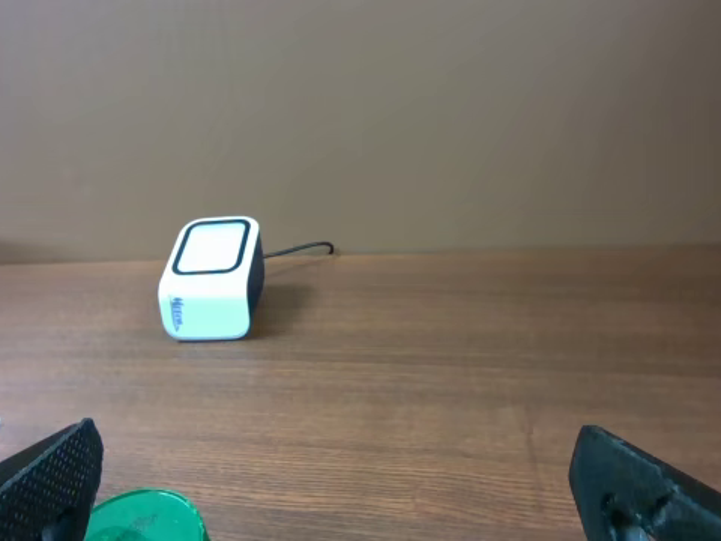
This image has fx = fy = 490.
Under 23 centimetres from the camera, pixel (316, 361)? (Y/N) N.
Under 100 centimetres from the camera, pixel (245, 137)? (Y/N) Y.
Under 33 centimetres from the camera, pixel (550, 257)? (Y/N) N.
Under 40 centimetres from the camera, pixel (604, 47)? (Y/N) N.
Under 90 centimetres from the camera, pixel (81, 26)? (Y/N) Y.
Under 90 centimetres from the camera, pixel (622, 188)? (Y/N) Y.
